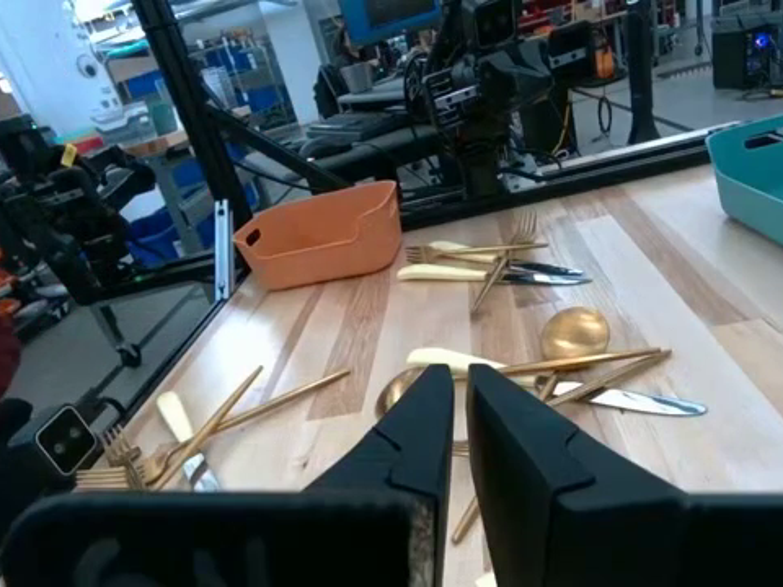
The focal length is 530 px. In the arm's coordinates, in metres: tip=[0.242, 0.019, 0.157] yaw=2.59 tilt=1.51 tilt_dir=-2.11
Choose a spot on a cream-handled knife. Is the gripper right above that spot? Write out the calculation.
Cream-handled knife: pixel (615, 398)
Spot straight below the gripper: below the picture
Offset right in the picture ≈ 0.083 m
Offset up in the picture ≈ 0.198 m
Picture right, in the arm's axes = (cos(yaw), sin(yaw)) = (cos(2.59), sin(2.59)) = (-0.852, 0.524)
Picture up, in the arm's axes = (-sin(yaw), cos(yaw)) = (-0.524, -0.852)
Move = offset right * picture right + offset up * picture up = 0.083 * (-0.852, 0.524) + 0.198 * (-0.524, -0.852) = (-0.174, -0.125) m
New position = tip + move = (0.242, 0.019) + (-0.174, -0.125) = (0.068, -0.106) m
Distance to move = sqrt((-0.174)^2 + (-0.125)^2) = 0.214 m
Lined up (within 0.02 m)? 0.214 >= 0.02, so no
